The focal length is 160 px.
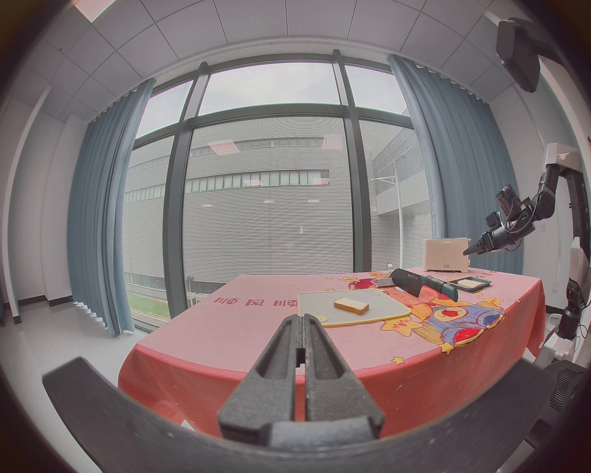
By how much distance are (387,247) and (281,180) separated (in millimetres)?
936

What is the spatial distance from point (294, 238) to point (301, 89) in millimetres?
1369

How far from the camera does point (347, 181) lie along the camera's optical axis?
118.3 centimetres

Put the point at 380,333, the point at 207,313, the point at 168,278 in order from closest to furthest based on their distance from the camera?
1. the point at 380,333
2. the point at 207,313
3. the point at 168,278

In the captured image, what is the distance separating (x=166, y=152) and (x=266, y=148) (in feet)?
3.236

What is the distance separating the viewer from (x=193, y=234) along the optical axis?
119.8cm

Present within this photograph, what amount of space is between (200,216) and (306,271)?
96.1 cm

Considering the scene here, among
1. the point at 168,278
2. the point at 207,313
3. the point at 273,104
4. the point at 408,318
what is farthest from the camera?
the point at 273,104

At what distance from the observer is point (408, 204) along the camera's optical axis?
3.517 feet

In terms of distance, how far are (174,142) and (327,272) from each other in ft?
5.445

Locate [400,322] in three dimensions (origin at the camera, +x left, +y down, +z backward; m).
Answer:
(-0.210, 0.171, -0.261)

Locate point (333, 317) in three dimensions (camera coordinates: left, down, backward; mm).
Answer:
(-80, 170, -311)

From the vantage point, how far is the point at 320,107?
1.137 metres

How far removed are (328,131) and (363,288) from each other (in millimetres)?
1251

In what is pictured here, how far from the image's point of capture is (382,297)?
0.395 m

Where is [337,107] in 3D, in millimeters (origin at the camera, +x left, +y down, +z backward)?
(-361, -1116, -1140)

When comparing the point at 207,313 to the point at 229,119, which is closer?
the point at 207,313

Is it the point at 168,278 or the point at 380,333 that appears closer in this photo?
the point at 380,333

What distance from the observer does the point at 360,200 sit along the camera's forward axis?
103.5 centimetres

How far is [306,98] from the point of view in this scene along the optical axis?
45.58 inches

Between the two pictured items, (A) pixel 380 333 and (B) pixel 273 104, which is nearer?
(A) pixel 380 333

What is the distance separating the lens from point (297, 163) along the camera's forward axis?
1185 millimetres

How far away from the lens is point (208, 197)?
1194mm
